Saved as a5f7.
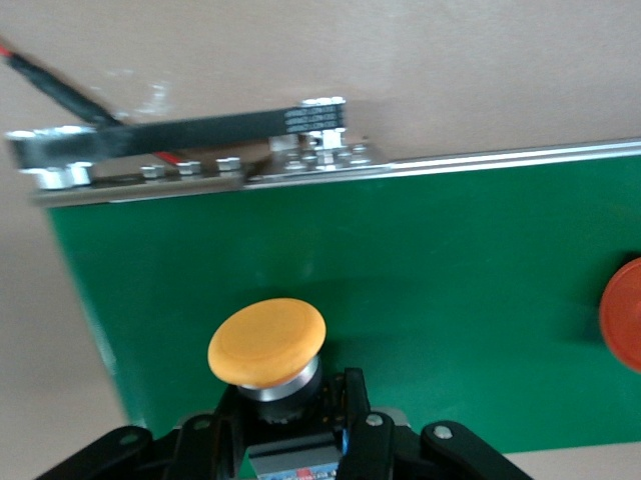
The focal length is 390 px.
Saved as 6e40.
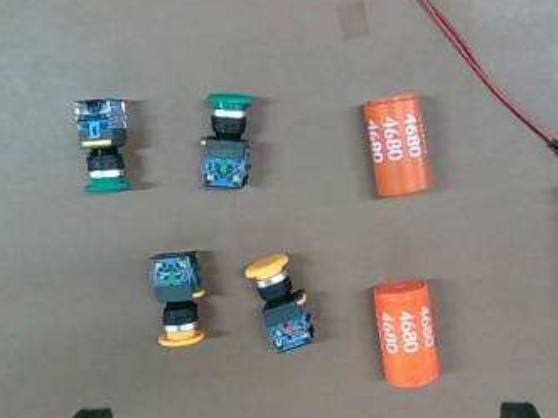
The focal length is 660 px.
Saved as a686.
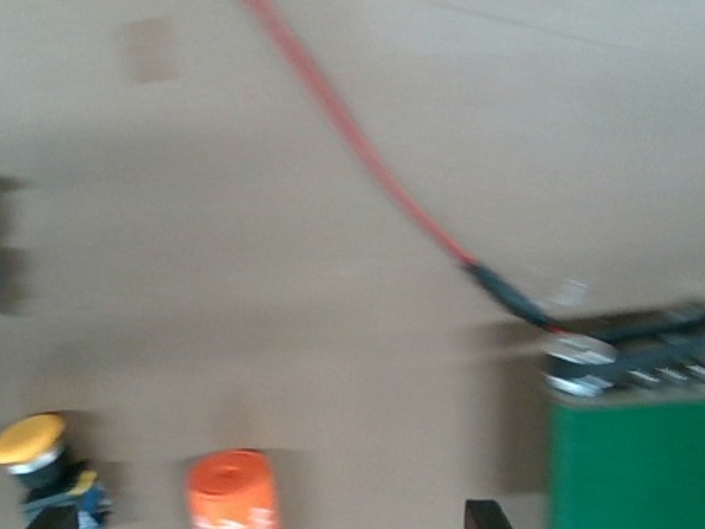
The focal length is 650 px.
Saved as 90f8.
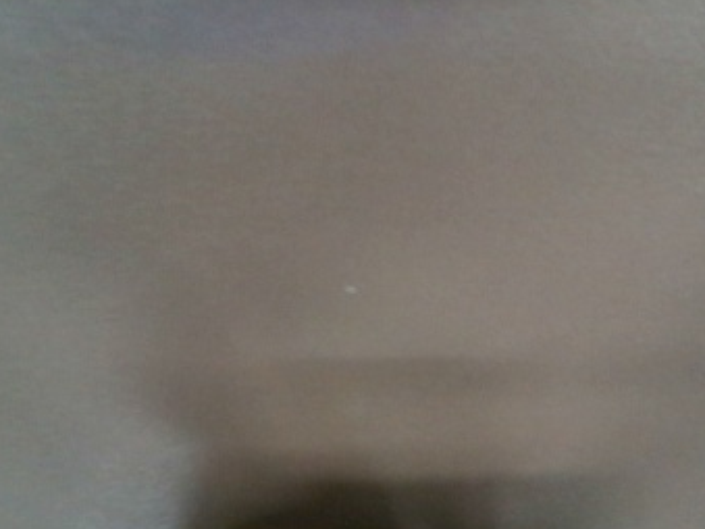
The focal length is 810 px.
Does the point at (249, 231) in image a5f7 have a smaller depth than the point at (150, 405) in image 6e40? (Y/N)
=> Y.
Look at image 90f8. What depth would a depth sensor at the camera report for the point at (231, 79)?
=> 94 mm.
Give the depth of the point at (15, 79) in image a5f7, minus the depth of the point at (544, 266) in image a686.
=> -180 mm.
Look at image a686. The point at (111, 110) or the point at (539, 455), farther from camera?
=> The point at (539, 455).
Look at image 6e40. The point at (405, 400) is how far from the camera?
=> 586 mm.
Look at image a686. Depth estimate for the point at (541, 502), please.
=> 410 mm.
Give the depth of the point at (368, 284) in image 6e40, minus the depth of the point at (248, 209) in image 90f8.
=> 475 mm.
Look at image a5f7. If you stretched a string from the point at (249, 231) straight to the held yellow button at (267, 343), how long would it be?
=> 44 mm.
